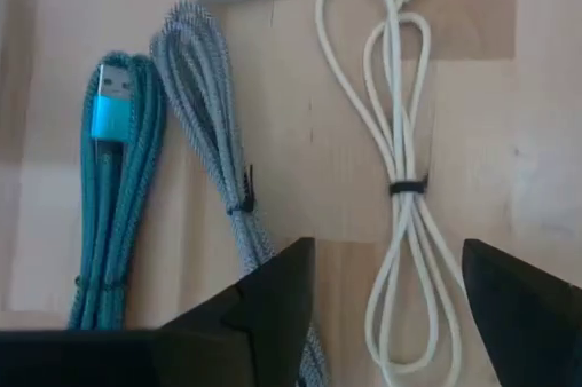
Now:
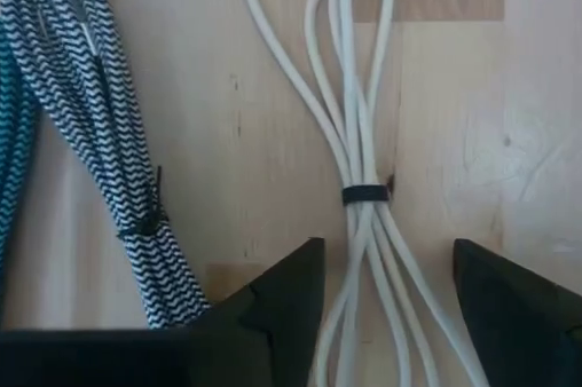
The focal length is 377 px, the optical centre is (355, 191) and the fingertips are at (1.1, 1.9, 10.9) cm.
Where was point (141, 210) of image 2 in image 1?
[243, 193]
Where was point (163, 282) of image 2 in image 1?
[257, 248]
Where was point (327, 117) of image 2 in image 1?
[378, 128]
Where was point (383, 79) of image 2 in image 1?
[421, 102]
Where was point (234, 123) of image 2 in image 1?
[307, 132]
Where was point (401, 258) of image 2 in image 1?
[433, 239]
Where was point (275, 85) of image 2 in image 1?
[338, 105]
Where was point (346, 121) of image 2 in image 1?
[394, 132]
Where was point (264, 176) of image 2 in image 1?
[328, 173]
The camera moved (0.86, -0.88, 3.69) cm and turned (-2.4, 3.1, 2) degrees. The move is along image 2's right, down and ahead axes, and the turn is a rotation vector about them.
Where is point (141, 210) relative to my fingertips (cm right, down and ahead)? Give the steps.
Match in image 1: (243, 193)
Lens distortion: small
Corrected for the turn = (243, 193) rotated by (2.4, -3.1, -2) degrees = (220, 181)
Parallax in x = 220 - 141 = 79 px
Pixels from centre = 220 - 355 = -135 px
Depth = (focal length * move right - pixels from centre * move ahead) / parallax = (377 * 0.86 - (-135) * 3.69) / 79 = (324.22 - (-498.15)) / 79 = 822.37 / 79 = 10.4 cm
Right of the camera = (x - centre x) * depth / focal length = (141 - 355) * 10.4 / 377 = -5.9 cm
Down from the camera = (y - centre y) * depth / focal length = (210 - 191) * 10.4 / 377 = 0.5 cm
From the fingertips = (right, down, depth) - fingertips = (-5.9, 0.5, 10.4) - (1.1, 1.9, 10.9) = (-7.0, -1.4, -0.5) cm
Would the fingertips close on that exact spot? no
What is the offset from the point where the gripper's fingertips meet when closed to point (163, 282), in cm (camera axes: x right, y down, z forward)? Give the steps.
Match in image 1: (257, 248)
Lens distortion: small
Corrected for the turn = (257, 248) rotated by (2.4, -3.1, -2) degrees = (237, 236)
Parallax in x = 237 - 163 = 74 px
Pixels from centre = 237 - 355 = -118 px
Depth = (focal length * move right - pixels from centre * move ahead) / parallax = (377 * 0.86 - (-118) * 3.69) / 74 = (324.22 - (-435.42)) / 74 = 759.64 / 74 = 10.3 cm
Right of the camera = (x - centre x) * depth / focal length = (163 - 355) * 10.3 / 377 = -5.2 cm
Down from the camera = (y - centre y) * depth / focal length = (282 - 191) * 10.3 / 377 = 2.5 cm
From the fingertips = (right, down, depth) - fingertips = (-5.2, 2.5, 10.3) - (1.1, 1.9, 10.9) = (-6.3, 0.6, -0.6) cm
Would the fingertips close on that exact spot? no
